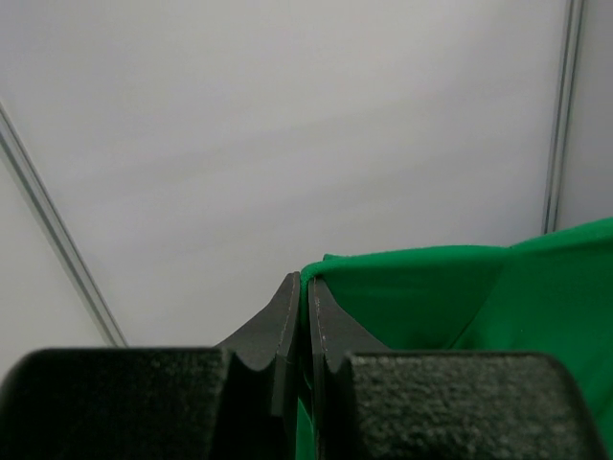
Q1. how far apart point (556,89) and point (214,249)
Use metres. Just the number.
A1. 0.929

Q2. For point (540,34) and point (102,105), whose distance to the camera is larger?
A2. point (540,34)

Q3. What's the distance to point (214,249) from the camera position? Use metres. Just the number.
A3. 0.828

